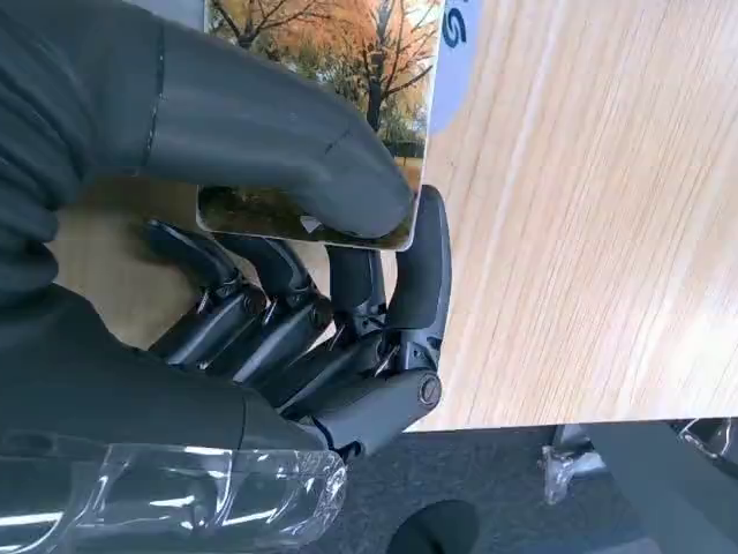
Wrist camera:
Operator: Quick one: depth of the spot at pixel (486, 60)?
Robot: 166 mm
Operator: How far back from the lens is the spot at pixel (559, 88)?
Robot: 178 mm
Operator: Is the spot at pixel (692, 328) less than 100 mm from the camera?
Robot: no
Operator: Give the depth of the spot at pixel (186, 204) relative to the camera.
Robot: 160 mm
Operator: I'd like to know the distance between the spot at pixel (660, 436) and the spot at pixel (657, 292).
Robot: 1274 mm
